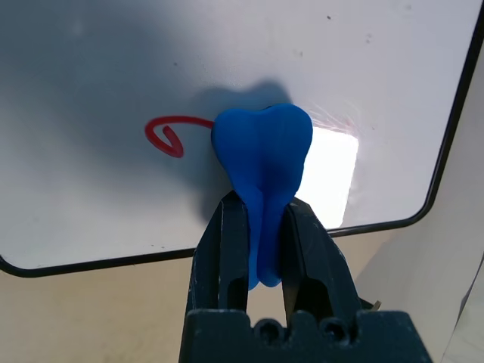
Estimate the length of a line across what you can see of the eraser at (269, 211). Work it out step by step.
Actual span: about 6.6 cm
Edge pixels: (259, 110), (277, 283)
Span in pixels = sqrt((277 - 259)^2 + (283 - 110)^2) = 174 px
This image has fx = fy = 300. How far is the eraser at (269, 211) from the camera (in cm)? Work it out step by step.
Depth = focal length * actual span / span in pixels = 300 * 6.6 / 174 = 11.4 cm
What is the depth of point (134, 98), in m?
0.113
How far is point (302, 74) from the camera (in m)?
0.116
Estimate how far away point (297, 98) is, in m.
0.120
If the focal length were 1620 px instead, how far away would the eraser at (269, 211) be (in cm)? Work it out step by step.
Depth = focal length * actual span / span in pixels = 1620 * 6.6 / 174 = 61.4 cm
